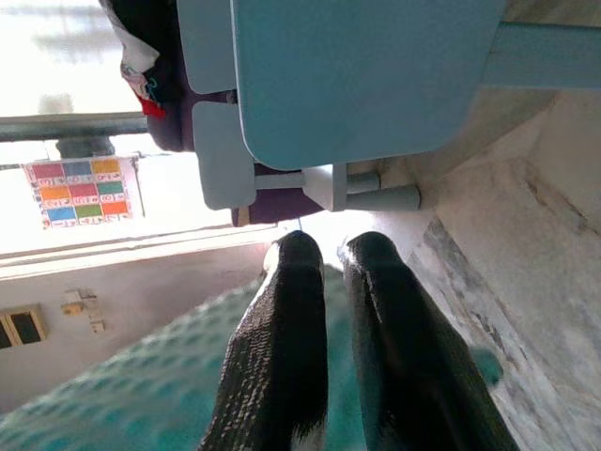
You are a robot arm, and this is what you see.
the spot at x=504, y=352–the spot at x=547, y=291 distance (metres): 0.21
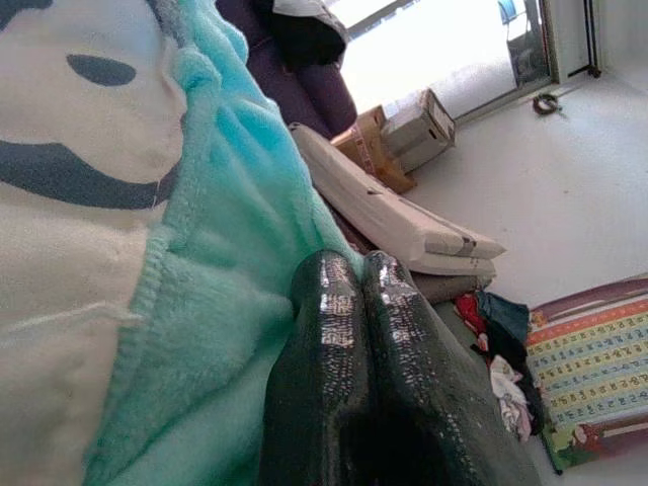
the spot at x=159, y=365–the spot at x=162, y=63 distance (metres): 0.09
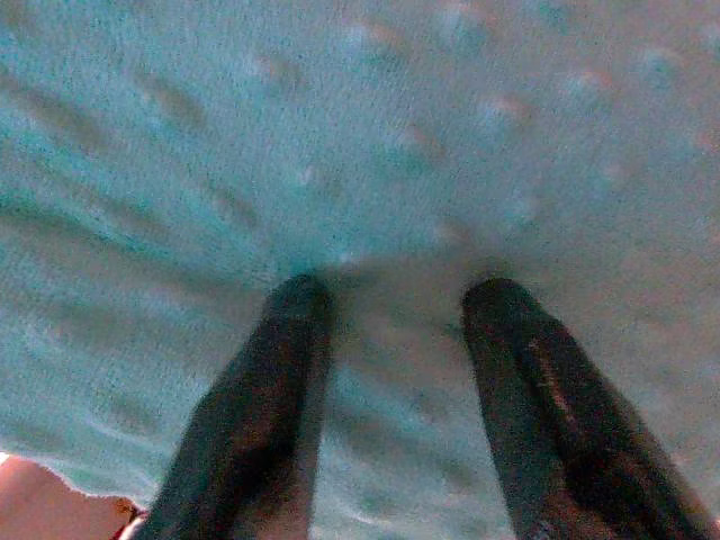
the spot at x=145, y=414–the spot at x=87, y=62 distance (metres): 0.07
